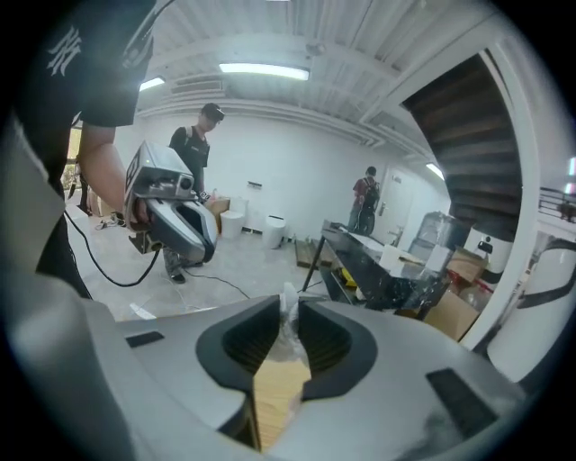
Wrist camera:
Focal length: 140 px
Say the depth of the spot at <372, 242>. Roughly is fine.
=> 91 cm
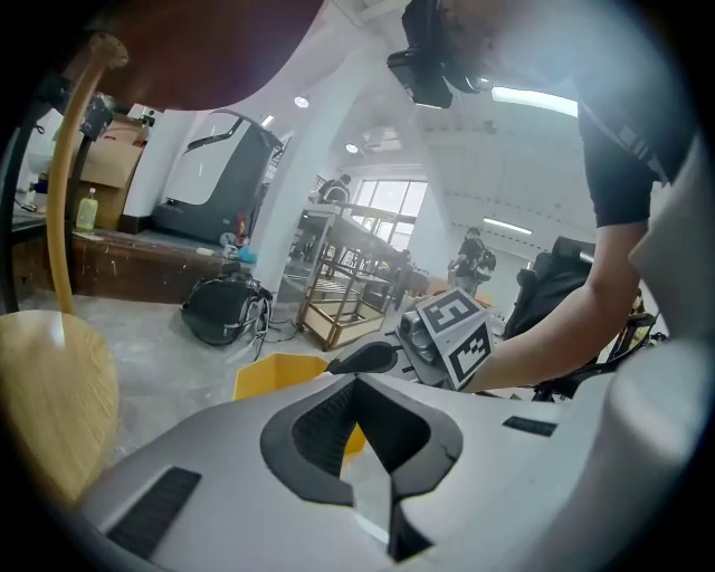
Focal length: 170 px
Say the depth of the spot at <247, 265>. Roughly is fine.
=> 93 cm
